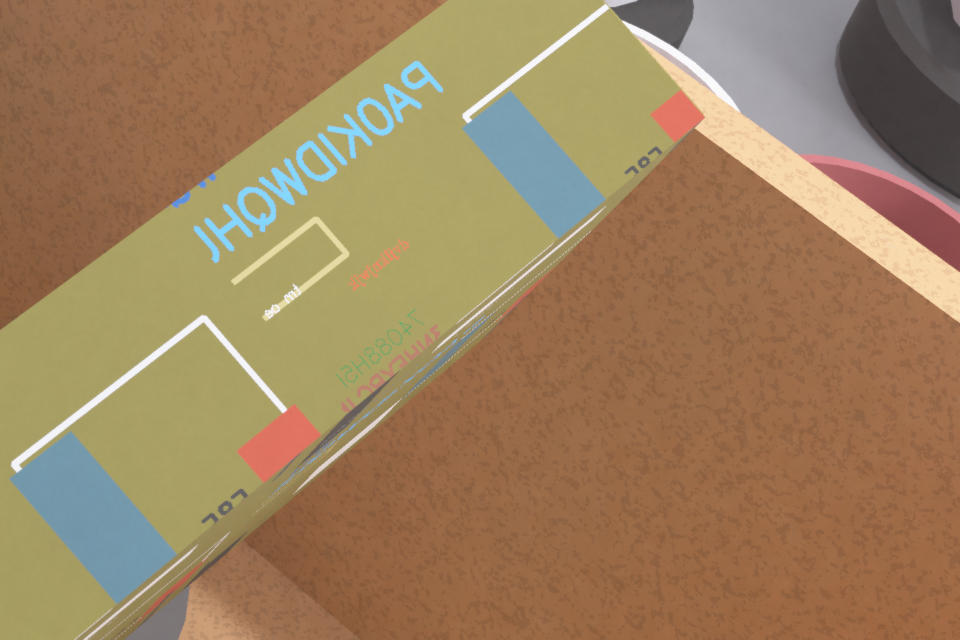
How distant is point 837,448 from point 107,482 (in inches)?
7.54

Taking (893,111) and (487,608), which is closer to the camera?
(487,608)

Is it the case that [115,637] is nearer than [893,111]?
Yes

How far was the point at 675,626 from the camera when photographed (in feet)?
1.679

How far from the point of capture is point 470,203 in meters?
0.347

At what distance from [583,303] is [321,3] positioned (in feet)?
0.260

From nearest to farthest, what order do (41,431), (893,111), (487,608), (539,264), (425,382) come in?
(41,431), (539,264), (425,382), (487,608), (893,111)

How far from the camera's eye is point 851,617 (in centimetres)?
48.4

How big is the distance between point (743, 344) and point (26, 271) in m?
0.193

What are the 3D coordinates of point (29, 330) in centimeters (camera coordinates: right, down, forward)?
(-5.7, 0.1, 31.9)

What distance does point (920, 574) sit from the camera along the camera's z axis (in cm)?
47.0

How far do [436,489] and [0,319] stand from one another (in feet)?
0.418

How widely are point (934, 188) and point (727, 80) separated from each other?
0.073 m

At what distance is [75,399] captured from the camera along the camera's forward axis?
318 mm

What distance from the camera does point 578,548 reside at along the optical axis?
519 mm

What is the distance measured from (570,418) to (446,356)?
0.354 ft

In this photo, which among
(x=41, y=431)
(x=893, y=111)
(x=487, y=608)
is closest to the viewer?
(x=41, y=431)

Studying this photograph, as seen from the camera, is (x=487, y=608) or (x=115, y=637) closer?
(x=115, y=637)

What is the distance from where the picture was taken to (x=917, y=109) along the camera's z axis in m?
0.776

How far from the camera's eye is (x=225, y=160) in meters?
0.533

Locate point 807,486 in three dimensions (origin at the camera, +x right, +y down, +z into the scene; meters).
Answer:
(0.062, 0.032, 0.477)

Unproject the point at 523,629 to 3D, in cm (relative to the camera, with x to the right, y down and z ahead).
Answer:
(0.9, 6.6, 53.8)

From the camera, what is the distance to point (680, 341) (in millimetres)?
481
